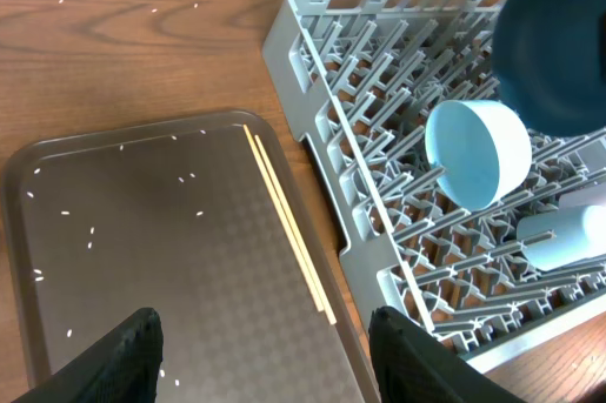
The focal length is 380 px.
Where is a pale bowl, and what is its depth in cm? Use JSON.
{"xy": [477, 150], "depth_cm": 36.9}
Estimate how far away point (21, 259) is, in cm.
35.8
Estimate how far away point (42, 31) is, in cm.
45.8
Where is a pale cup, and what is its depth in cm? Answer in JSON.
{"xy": [575, 233], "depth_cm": 44.7}
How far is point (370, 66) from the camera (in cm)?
57.3
